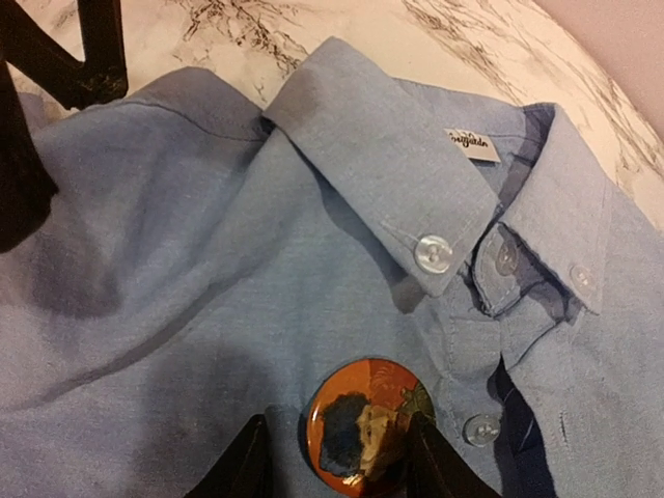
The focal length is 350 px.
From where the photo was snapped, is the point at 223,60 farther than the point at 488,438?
Yes

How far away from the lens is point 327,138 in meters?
0.109

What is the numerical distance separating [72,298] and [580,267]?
16.0cm

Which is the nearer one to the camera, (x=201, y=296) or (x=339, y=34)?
(x=201, y=296)

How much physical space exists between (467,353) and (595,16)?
37.9cm

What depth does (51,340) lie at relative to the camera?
7.2 centimetres

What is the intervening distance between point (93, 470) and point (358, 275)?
10.0 cm

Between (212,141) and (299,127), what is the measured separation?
28mm

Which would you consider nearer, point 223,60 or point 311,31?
point 223,60

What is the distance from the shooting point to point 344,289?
10.7 cm

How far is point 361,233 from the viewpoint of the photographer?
0.112m

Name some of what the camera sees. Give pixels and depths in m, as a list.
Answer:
- collar (384, 156): 0.110 m
- brooch (365, 430): 0.090 m

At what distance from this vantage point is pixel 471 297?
4.48 inches

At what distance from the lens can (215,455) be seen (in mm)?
83

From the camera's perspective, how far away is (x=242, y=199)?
10.0 cm

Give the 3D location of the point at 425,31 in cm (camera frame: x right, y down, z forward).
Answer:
(6.0, -14.0, 19.5)

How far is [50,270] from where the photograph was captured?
71 mm

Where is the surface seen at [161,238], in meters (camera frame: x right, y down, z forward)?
(-0.049, -0.003, 0.093)
